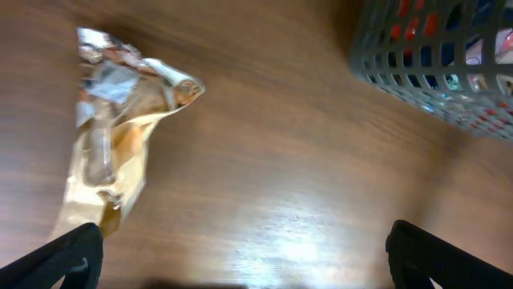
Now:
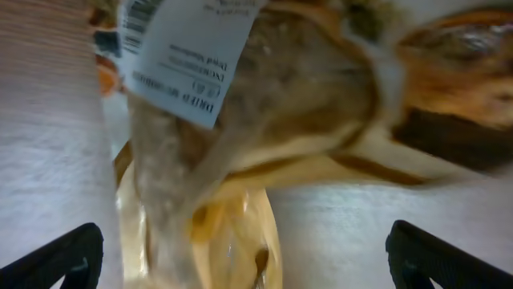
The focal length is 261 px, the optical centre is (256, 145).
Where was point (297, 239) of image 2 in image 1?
[165, 188]
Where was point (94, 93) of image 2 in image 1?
[73, 101]
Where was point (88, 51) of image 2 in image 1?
[76, 85]
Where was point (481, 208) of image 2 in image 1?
[258, 176]
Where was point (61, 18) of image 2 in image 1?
[69, 73]
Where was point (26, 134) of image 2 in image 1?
[34, 116]
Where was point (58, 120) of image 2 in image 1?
[53, 111]
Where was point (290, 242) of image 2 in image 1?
[162, 190]
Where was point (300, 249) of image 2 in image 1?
[168, 195]
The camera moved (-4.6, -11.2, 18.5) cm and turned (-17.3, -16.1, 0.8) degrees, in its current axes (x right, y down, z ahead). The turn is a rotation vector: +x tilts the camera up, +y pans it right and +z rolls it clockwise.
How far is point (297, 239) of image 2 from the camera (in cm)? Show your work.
In image 1: (165, 188)
Lens distortion: small
With the camera's turn undone = (165, 188) rotated by (17.3, 16.1, -0.8) degrees = (242, 109)
Parallax in y = 109 - 239 = -130 px
Pixels from centre = 109 - 145 = -36 px
Depth = (focal length * move down - pixels from centre * move ahead) / parallax = (261 * (-11.2) - (-36) * 18.5) / (-130) = (-2923.2 - (-666)) / (-130) = -2257.2 / (-130) = 17.4 cm
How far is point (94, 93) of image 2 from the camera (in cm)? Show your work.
In image 1: (73, 101)
Lens distortion: small
With the camera's turn undone = (73, 101) rotated by (17.3, 16.1, -0.8) degrees = (155, 28)
Parallax in y = 28 - 93 = -65 px
Pixels from centre = 28 - 145 = -117 px
Depth = (focal length * move down - pixels from centre * move ahead) / parallax = (261 * (-11.2) - (-117) * 18.5) / (-65) = (-2923.2 - (-2164.5)) / (-65) = -758.7 / (-65) = 11.7 cm
